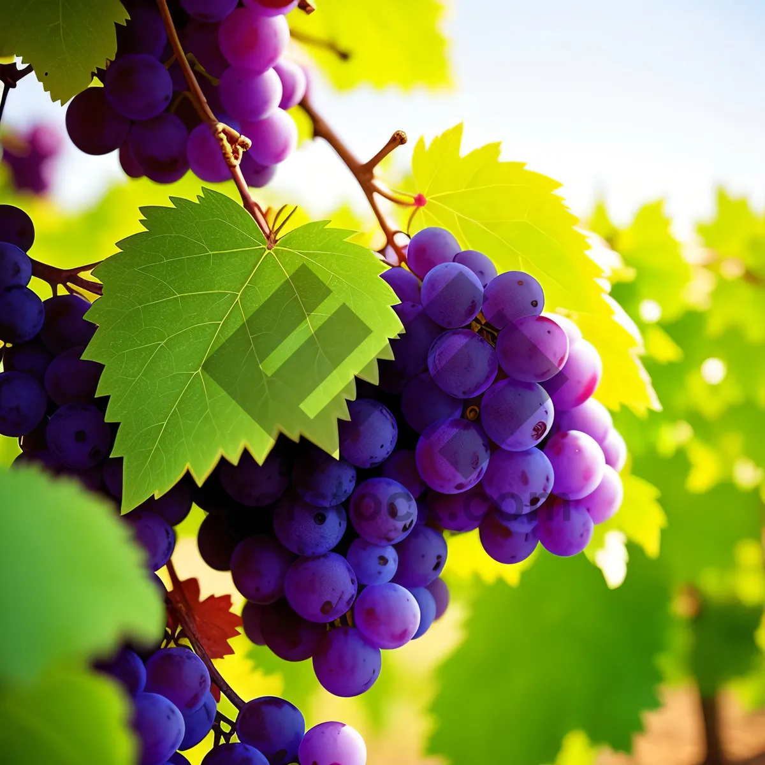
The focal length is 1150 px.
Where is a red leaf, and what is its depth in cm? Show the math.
Position in the image: (206, 617)
Endpoints: (180, 582), (233, 651)
Span in pixels = sqrt((233 - 180)**2 + (651 - 582)**2) = 87 px
Actual span ~ 2.6 cm
Distance from the camera = focal length * actual span / span in pixels = 1150 * 2.6 / 87 = 34.4 cm
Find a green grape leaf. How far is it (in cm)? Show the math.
Position in the image: (231, 338)
Endpoints: (109, 402), (378, 260)
Span in pixels = sqrt((378 - 109)**2 + (402 - 260)**2) = 304 px
Actual span ~ 7.6 cm
Distance from the camera = focal length * actual span / span in pixels = 1150 * 7.6 / 304 = 28.8 cm
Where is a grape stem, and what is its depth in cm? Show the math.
Position in the image: (364, 171)
Endpoints: (306, 95), (405, 261)
Span in pixels = sqrt((405 - 306)**2 + (261 - 95)**2) = 193 px
Actual span ~ 6.1 cm
Distance from the camera = focal length * actual span / span in pixels = 1150 * 6.1 / 193 = 36.3 cm
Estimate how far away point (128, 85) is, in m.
0.338
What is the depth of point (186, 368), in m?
0.282
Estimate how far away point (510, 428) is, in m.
0.304
